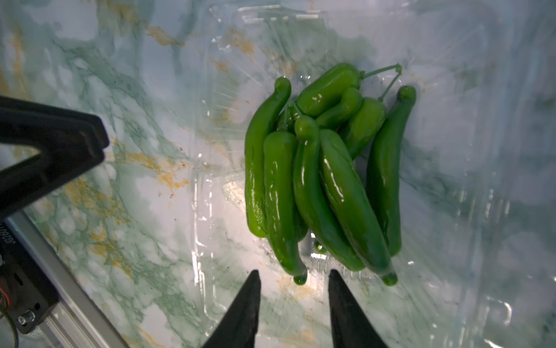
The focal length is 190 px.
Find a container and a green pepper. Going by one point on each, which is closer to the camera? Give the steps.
Container: pixel (473, 295), depth ~ 13.5 cm
Green pepper: pixel (313, 207), depth ~ 10.3 cm
Depths: 10.3 < 13.5
Closer to the camera: green pepper
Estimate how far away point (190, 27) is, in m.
0.150
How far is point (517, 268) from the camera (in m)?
0.129
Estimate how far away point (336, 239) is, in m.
0.109
